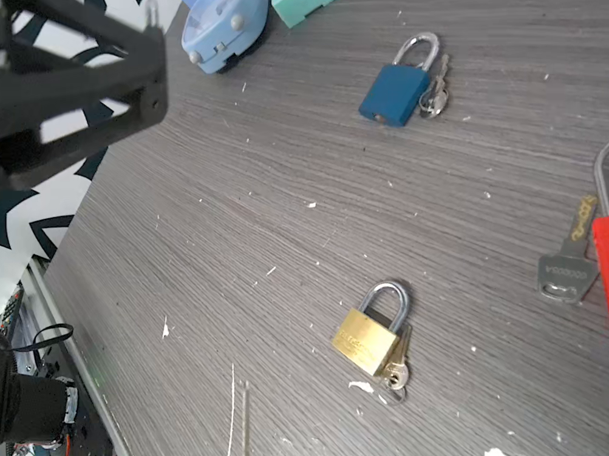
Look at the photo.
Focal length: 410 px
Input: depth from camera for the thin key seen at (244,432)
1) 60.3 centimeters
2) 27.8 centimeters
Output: 2) 27.8 centimeters
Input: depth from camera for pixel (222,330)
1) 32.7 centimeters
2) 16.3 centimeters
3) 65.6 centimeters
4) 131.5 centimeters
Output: 1) 32.7 centimeters
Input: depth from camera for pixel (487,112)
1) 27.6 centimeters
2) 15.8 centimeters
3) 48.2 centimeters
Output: 1) 27.6 centimeters
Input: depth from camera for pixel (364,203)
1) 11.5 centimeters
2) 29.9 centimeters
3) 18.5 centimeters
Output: 2) 29.9 centimeters
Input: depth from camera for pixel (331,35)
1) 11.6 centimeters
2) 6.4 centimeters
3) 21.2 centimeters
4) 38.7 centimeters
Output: 4) 38.7 centimeters
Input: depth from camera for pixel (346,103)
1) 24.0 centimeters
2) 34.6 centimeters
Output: 2) 34.6 centimeters
